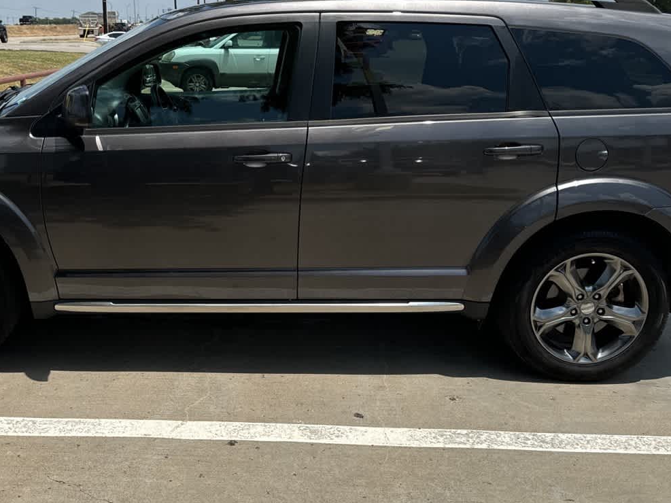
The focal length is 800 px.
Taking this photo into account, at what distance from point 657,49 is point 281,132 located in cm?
185

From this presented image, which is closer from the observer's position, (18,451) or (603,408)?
(18,451)

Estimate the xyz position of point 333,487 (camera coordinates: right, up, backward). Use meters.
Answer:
(-0.01, -0.90, -3.11)

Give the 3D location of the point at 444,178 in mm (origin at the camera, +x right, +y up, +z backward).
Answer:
(502, 343, -3779)

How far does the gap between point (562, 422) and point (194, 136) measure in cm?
213

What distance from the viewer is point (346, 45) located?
3.81 metres

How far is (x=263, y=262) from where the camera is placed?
3.83m

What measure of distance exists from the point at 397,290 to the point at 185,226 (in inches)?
42.1

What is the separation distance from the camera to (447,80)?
385cm

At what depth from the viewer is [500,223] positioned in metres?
3.86

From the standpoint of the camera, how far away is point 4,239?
3.68 meters

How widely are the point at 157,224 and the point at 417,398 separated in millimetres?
1485

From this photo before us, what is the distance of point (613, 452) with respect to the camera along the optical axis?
138 inches

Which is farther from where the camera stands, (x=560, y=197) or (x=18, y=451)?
(x=560, y=197)

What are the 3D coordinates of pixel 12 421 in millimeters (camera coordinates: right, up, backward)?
(-1425, -750, -3443)

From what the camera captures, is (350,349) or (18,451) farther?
(350,349)

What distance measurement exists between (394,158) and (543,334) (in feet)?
3.84

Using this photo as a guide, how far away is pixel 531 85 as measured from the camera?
152 inches

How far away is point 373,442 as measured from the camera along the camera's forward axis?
346 centimetres

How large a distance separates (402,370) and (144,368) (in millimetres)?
1328

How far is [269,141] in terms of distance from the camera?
12.1 ft
